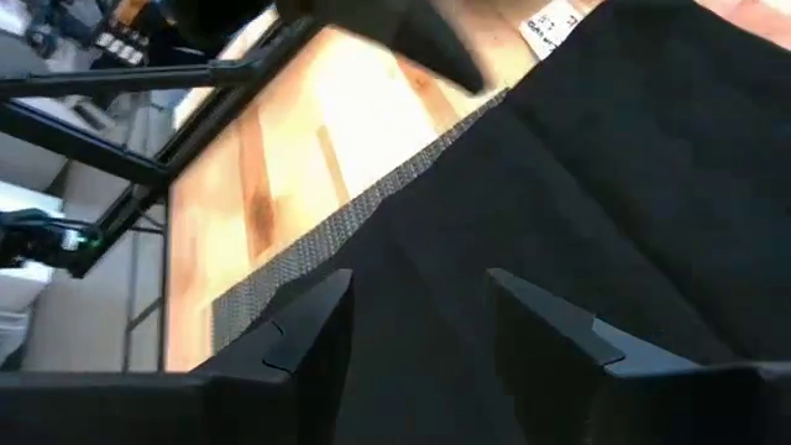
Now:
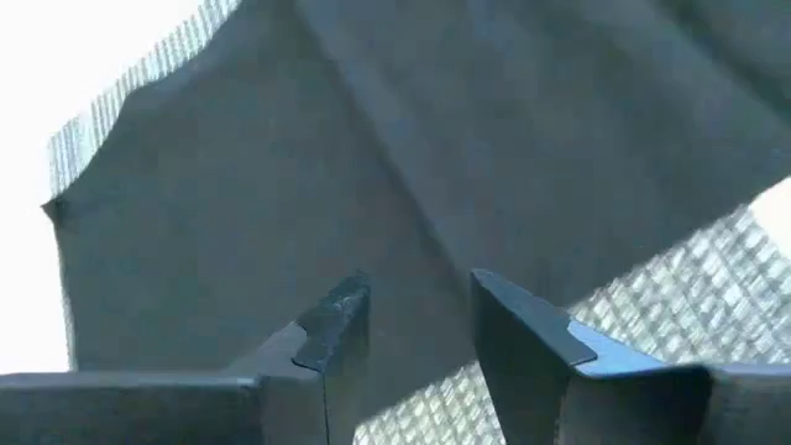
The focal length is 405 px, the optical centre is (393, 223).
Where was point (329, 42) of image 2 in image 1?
[421, 275]
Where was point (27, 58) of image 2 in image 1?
[203, 238]
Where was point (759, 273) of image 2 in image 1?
out of view
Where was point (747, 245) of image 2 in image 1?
out of view
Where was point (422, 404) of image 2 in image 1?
out of view
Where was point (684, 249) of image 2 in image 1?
out of view
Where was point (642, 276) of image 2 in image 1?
out of view
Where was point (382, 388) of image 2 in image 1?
out of view
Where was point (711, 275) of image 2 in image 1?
out of view
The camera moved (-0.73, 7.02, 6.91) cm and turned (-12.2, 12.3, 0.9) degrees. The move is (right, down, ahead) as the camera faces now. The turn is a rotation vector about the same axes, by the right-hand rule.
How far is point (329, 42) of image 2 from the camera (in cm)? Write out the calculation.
Match in image 1: (421, 275)
Lens distortion: small
Without the rotation = (421, 275) rotated by (12.2, -12.3, -0.9) degrees = (333, 188)
Shift in y = 188 − 42 = 146 px
Pixels from centre = 188 − 223 = -35 px
Depth = (focal length × move down − pixels from centre × move ahead) ÷ shift = (405 × 7.02 − (-35) × 6.91) ÷ 146 = (2843.1 − (-241.85)) ÷ 146 = 3084.95 ÷ 146 = 21.1 cm
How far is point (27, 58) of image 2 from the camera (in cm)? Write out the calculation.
Match in image 1: (203, 238)
Lens distortion: small
Without the rotation = (203, 238) rotated by (12.2, -12.3, -0.9) degrees = (78, 151)
Shift in y = 151 − 58 = 93 px
Pixels from centre = 151 − 223 = -72 px
Depth = (focal length × move down − pixels from centre × move ahead) ÷ shift = (405 × 7.02 − (-72) × 6.91) ÷ 93 = (2843.1 − (-497.52)) ÷ 93 = 3340.62 ÷ 93 = 35.9 cm
